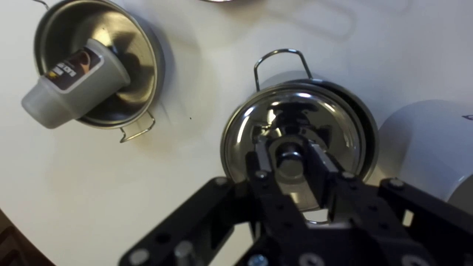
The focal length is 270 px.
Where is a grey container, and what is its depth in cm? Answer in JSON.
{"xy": [87, 83], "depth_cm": 20.0}
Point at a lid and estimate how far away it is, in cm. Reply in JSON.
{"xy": [296, 114], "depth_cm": 17.7}
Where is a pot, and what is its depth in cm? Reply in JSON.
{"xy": [371, 138], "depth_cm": 18.2}
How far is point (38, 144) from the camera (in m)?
0.288
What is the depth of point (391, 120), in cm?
22.8
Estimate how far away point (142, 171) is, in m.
0.284
